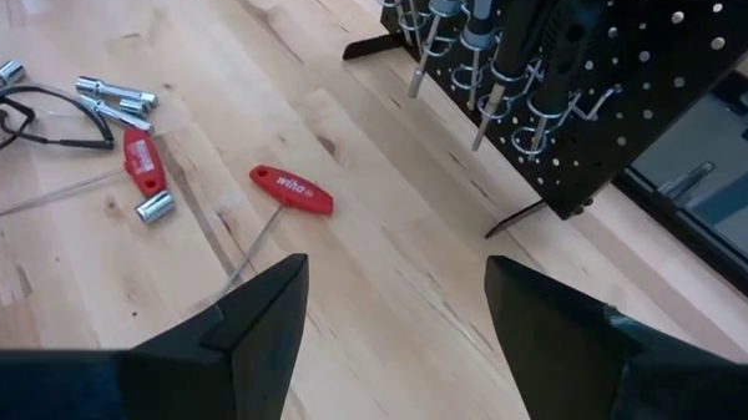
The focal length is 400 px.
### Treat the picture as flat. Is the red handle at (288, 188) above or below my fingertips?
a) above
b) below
a)

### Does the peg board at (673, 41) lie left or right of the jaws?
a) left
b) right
b)

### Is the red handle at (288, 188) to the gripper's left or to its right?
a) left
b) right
a)

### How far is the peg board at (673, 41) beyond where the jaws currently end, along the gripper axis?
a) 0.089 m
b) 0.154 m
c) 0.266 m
b)

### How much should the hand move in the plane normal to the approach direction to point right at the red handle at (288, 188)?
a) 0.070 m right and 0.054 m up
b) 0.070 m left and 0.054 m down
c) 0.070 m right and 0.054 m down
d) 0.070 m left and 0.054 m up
b)

